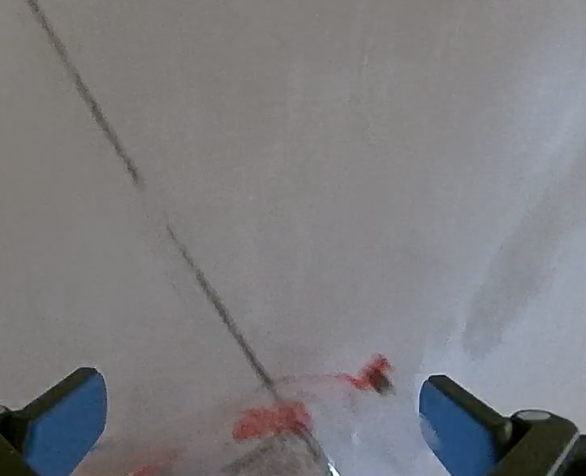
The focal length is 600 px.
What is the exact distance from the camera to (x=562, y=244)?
0.658ft

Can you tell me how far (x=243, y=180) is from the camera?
20.6 centimetres

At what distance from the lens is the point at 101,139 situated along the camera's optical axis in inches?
8.31

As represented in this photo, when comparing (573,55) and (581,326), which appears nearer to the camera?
(581,326)

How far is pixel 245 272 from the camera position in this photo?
19.7 cm

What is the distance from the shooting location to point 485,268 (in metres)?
0.198

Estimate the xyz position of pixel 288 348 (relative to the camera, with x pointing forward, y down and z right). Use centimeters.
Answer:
(18.9, 3.5, -0.1)

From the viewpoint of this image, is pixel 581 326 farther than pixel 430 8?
No

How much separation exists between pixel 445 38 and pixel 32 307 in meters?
0.187

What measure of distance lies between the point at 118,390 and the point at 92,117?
102mm

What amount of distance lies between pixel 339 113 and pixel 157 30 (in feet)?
0.267

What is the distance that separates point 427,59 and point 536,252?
8.5 centimetres

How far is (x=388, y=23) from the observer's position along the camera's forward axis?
227 mm

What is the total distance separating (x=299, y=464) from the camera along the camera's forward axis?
0.585 ft

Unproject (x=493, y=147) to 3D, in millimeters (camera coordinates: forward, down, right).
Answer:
(212, -33, 75)

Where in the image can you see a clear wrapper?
(236, 465)

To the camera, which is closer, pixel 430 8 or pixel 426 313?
pixel 426 313

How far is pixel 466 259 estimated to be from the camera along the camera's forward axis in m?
0.199
